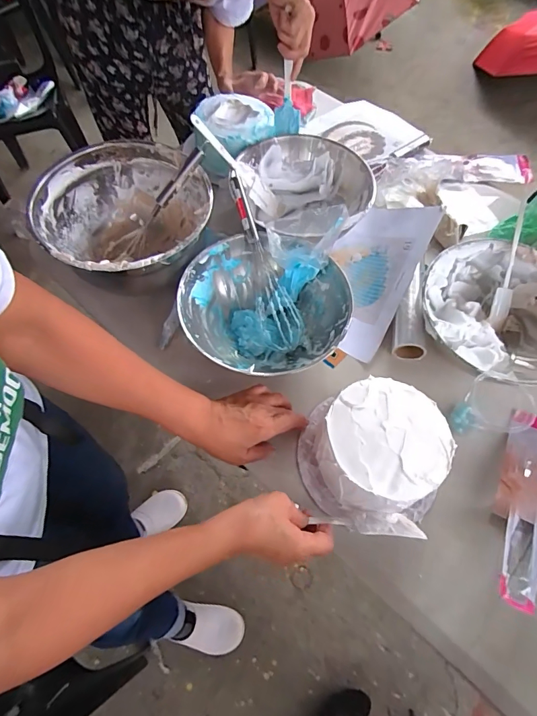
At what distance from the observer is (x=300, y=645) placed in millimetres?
1094

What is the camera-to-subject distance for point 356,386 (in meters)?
0.52

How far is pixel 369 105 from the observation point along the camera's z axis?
3.141ft

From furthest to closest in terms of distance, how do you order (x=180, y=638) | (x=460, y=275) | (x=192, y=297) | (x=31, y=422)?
(x=180, y=638) → (x=460, y=275) → (x=192, y=297) → (x=31, y=422)

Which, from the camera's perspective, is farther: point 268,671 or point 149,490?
point 149,490

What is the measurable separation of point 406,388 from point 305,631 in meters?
0.95

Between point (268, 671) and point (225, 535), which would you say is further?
point (268, 671)

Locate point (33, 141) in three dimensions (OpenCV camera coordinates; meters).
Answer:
(-1.121, -1.034, 1.874)

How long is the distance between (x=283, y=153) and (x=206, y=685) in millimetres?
1316

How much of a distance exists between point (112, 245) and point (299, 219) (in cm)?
31.6

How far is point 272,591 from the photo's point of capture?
45.17 inches

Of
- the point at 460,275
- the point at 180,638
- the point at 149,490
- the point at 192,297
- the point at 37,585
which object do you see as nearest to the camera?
the point at 37,585

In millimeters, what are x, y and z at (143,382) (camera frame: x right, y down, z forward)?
(-141, 28, 443)

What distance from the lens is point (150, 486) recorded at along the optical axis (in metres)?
1.26

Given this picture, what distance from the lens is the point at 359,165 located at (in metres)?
0.71

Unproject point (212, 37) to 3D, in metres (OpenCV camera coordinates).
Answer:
(-0.144, -0.824, 1.008)

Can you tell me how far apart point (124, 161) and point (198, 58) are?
2.170ft

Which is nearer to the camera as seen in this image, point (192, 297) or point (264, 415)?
point (264, 415)

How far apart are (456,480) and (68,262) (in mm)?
608

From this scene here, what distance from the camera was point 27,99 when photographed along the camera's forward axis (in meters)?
1.62

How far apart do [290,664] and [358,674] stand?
7.34 inches

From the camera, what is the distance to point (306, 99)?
937 millimetres

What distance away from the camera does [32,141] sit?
73.75 inches
